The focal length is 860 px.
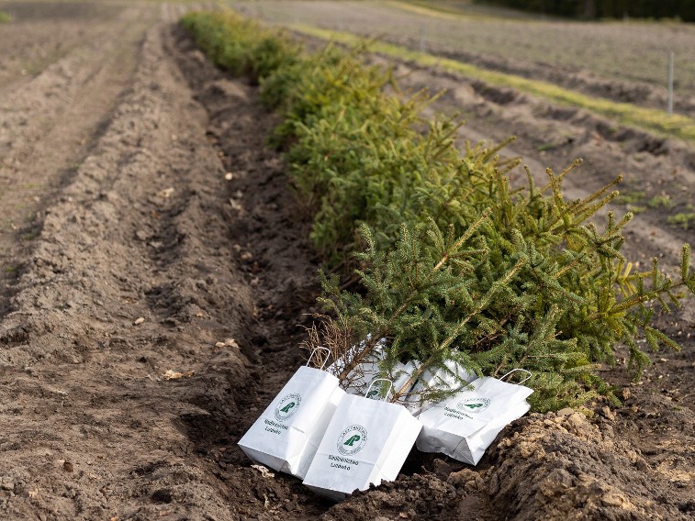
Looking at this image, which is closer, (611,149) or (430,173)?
(430,173)

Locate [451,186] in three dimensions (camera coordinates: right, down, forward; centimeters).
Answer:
(73, -52, 604)

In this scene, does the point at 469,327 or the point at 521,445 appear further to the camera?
the point at 469,327

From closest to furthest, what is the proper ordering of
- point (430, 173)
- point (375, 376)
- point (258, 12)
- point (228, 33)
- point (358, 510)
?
point (358, 510) → point (375, 376) → point (430, 173) → point (228, 33) → point (258, 12)

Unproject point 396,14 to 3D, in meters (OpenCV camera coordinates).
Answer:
(2.82, -14.30, 49.91)

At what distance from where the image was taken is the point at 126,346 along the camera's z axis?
5.67 m

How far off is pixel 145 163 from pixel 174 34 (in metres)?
22.2

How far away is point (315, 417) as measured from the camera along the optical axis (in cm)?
424

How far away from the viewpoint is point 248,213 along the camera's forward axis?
8935 millimetres

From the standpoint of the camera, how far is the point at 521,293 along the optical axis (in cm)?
497

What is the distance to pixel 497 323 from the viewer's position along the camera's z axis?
4.78 metres

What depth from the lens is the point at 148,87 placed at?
16.1m

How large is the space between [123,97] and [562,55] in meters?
13.3

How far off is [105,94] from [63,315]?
10749 mm

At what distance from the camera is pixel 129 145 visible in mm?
11183

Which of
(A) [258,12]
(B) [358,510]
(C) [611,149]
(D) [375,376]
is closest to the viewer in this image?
(B) [358,510]

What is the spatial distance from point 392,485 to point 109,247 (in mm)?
4217

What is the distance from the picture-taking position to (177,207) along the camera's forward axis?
28.6 feet

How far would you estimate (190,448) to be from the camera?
4478mm

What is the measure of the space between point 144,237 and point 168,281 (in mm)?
1219

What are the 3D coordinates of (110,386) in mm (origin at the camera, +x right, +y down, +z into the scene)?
(-1400, 746, 5053)

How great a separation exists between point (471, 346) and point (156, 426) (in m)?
1.77
